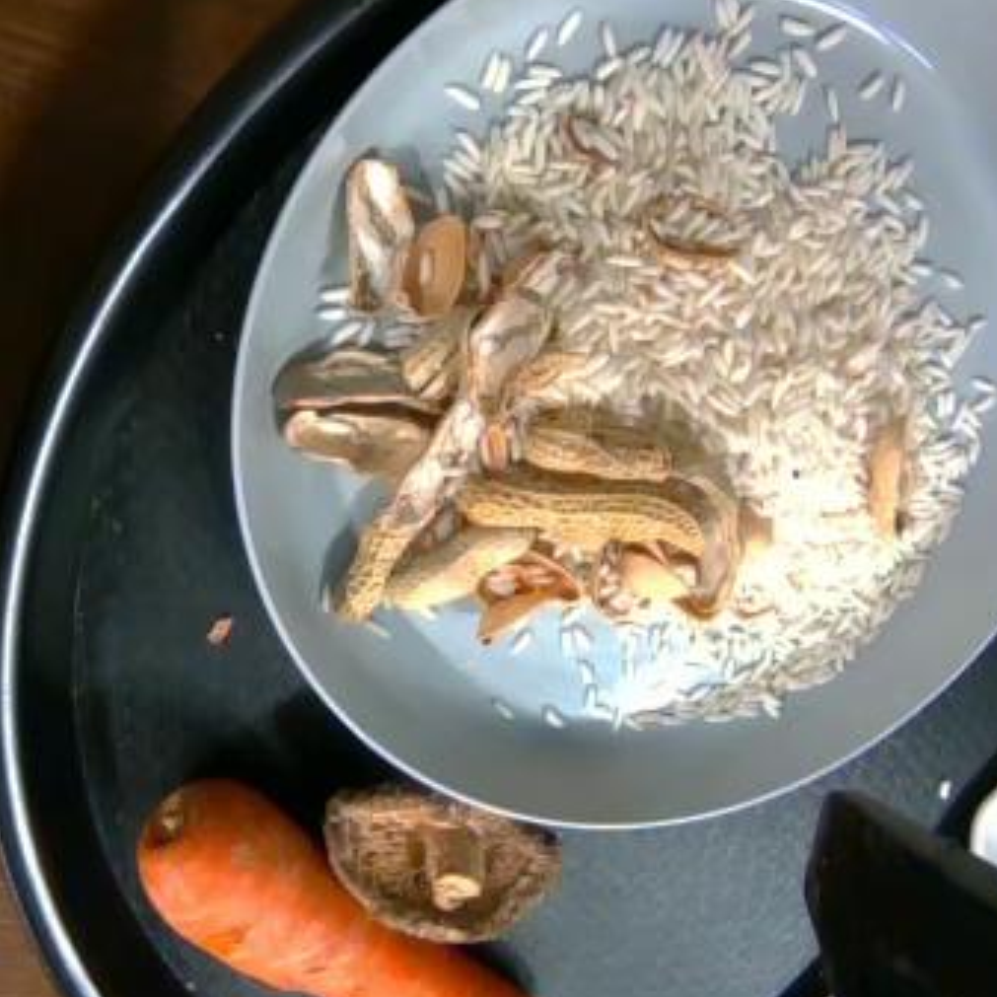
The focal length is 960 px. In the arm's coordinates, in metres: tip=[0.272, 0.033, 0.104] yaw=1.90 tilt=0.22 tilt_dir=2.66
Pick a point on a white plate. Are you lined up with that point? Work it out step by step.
White plate: pixel (995, 125)
Spot straight below the gripper: (292, 526)
Error right in the picture ≈ 0.142 m
Error up in the picture ≈ 0.078 m
Picture right, in the arm's axes = (cos(yaw), sin(yaw)) = (cos(1.90), sin(1.90)) = (-0.323, 0.946)
Picture up, in the arm's axes = (-sin(yaw), cos(yaw)) = (-0.946, -0.323)
Move = error right × picture right + error up × picture up = 0.142 × (-0.323, 0.946) + 0.078 × (-0.946, -0.323) = (-0.120, 0.109) m
Target = tip + move = (0.272, 0.033) + (-0.120, 0.109) = (0.152, 0.142) m
Distance to move = √((-0.120)² + 0.109²) = 0.162 m
Lined up (within 0.02 m)? 0.162 ≥ 0.02, so no
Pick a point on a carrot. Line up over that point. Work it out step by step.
Carrot: pixel (249, 900)
Spot straight below the gripper: (292, 526)
Error right in the picture ≈ -0.011 m
Error up in the picture ≈ -0.078 m
Picture right, in the arm's axes = (cos(yaw), sin(yaw)) = (cos(1.90), sin(1.90)) = (-0.323, 0.946)
Picture up, in the arm's axes = (-sin(yaw), cos(yaw)) = (-0.946, -0.323)
Move = error right × picture right + error up × picture up = -0.011 × (-0.323, 0.946) + (-0.078) × (-0.946, -0.323) = (0.077, 0.015) m
Target = tip + move = (0.272, 0.033) + (0.077, 0.015) = (0.349, 0.048) m
Distance to move = √(0.077² + 0.015²) = 0.078 m
Lined up before the move (within 0.02 m)? 0.078 ≥ 0.02, so no
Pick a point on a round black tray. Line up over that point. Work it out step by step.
Round black tray: pixel (664, 945)
Spot straight below the gripper: (292, 526)
Error right in the picture ≈ 0.101 m
Error up in the picture ≈ -0.131 m
Picture right, in the arm's axes = (cos(yaw), sin(yaw)) = (cos(1.90), sin(1.90)) = (-0.323, 0.946)
Picture up, in the arm's axes = (-sin(yaw), cos(yaw)) = (-0.946, -0.323)
Move = error right × picture right + error up × picture up = 0.101 × (-0.323, 0.946) + (-0.131) × (-0.946, -0.323) = (0.091, 0.138) m
Target = tip + move = (0.272, 0.033) + (0.091, 0.138) = (0.363, 0.171) m
Distance to move = √(0.091² + 0.138²) = 0.165 m
Lined up before the move (within 0.02 m)? 0.165 ≥ 0.02, so no
